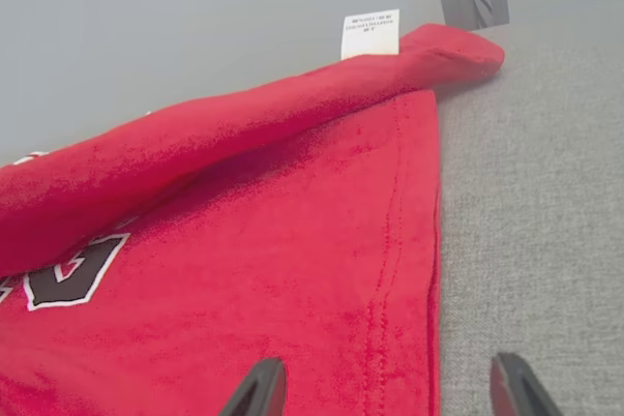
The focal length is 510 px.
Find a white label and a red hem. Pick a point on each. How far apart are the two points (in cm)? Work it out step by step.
White label: pixel (372, 34), depth ≈ 21.9 cm
Red hem: pixel (391, 397), depth ≈ 12.5 cm
Offset in the image plane ≈ 13.5 cm
Depth offset = 21.9 - 12.5 = 9.4 cm
Total distance = sqrt(offset in the image plane^2 + depth offset^2) = sqrt(13.5^2 + 9.4^2) = 16.5 cm
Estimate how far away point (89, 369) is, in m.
0.16
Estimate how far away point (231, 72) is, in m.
0.64
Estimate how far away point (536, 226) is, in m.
0.16
